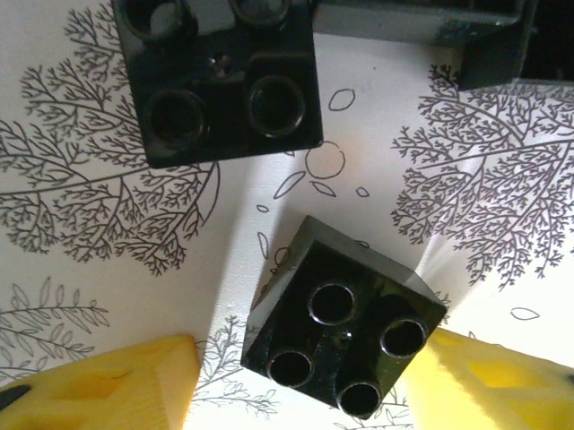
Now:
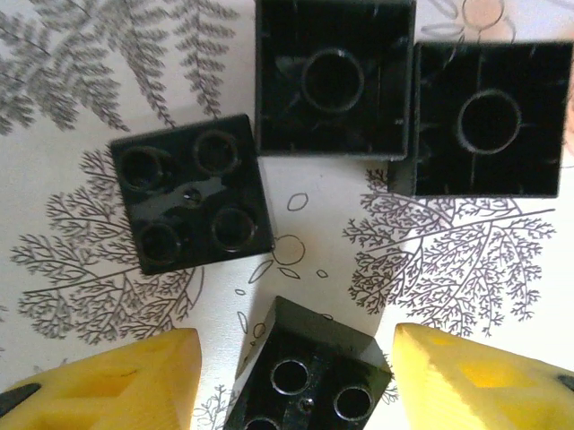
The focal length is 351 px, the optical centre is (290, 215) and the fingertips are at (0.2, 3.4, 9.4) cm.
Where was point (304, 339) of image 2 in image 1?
[348, 261]
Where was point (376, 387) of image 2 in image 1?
[429, 321]
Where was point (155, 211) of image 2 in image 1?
[170, 78]
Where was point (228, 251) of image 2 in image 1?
[266, 136]
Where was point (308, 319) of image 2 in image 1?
[346, 242]
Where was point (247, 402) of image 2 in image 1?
[272, 333]
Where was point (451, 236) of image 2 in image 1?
[519, 158]
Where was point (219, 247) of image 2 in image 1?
[255, 129]
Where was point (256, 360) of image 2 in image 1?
[286, 284]
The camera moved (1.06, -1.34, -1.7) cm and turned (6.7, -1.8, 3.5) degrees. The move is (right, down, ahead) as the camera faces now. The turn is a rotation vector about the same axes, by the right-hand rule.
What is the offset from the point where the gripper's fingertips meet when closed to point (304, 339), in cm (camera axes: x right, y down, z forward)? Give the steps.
Match in image 1: (348, 261)
Lens distortion: small
With the camera's turn undone = (348, 261) rotated by (-6.7, 1.8, -3.5) degrees = (365, 300)
Parallax in x = 365 - 304 = 61 px
Pixels from centre = 365 - 290 = 75 px
Depth = (focal length * move right - pixels from centre * move ahead) / parallax = (351 * 1.06 - 75 * (-1.7)) / 61 = (372.06 - (-127.5)) / 61 = 499.56 / 61 = 8.2 cm
Right of the camera = (x - centre x) * depth / focal length = (304 - 290) * 8.2 / 351 = 0.3 cm
Down from the camera = (y - centre y) * depth / focal length = (339 - 215) * 8.2 / 351 = 2.9 cm
Offset = (right, down, depth) - fingertips = (0.3, 2.9, 8.2) - (0.2, 3.4, 9.4) = (0.1, -0.5, -1.2) cm
Would closing now pinch that exact spot? yes
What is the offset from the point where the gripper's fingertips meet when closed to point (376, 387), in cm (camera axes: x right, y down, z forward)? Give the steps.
Match in image 1: (429, 321)
Lens distortion: small
With the camera's turn undone = (429, 321) rotated by (-6.7, 1.8, -3.5) degrees = (456, 360)
Parallax in x = 456 - 376 = 80 px
Pixels from centre = 456 - 290 = 166 px
Depth = (focal length * move right - pixels from centre * move ahead) / parallax = (351 * 1.06 - 166 * (-1.7)) / 80 = (372.06 - (-282.2)) / 80 = 654.26 / 80 = 8.2 cm
Right of the camera = (x - centre x) * depth / focal length = (376 - 290) * 8.2 / 351 = 2.0 cm
Down from the camera = (y - centre y) * depth / focal length = (387 - 215) * 8.2 / 351 = 4.0 cm
Offset = (right, down, depth) - fingertips = (2.0, 4.0, 8.2) - (0.2, 3.4, 9.4) = (1.8, 0.6, -1.2) cm
Would closing now pinch that exact spot? yes
